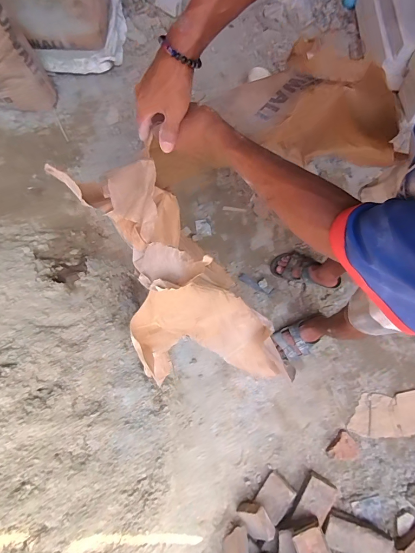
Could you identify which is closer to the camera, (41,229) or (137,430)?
(137,430)

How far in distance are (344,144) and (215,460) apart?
3.568ft

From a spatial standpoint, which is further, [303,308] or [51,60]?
[51,60]

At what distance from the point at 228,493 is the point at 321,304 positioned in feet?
2.477

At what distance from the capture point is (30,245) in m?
1.183

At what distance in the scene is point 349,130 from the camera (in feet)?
2.092

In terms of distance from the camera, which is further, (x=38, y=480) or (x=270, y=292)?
(x=270, y=292)

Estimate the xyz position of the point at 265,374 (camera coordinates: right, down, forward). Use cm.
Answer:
(21.3, 35.1, 115.1)

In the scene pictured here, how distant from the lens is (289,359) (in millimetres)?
1168

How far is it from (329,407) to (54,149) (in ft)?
5.066

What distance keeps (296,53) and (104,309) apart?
3.195ft

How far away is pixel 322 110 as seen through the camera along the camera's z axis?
77.0 cm

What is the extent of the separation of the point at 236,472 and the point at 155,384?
0.429m

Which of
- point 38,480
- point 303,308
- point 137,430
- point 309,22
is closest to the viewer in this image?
point 38,480

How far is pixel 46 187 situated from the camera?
52.24 inches

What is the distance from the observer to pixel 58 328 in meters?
1.074

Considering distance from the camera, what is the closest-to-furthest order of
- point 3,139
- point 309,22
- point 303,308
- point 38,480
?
point 38,480 < point 303,308 < point 3,139 < point 309,22

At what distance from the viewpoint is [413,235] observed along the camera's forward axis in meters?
0.231

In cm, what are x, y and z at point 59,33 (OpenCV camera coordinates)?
(-65.9, -109.3, 135.2)

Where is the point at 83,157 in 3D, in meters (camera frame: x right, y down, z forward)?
(-0.543, -0.533, 1.368)

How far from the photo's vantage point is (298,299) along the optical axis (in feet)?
4.061

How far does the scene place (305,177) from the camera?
1.204 feet

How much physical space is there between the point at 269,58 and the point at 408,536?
6.846 feet
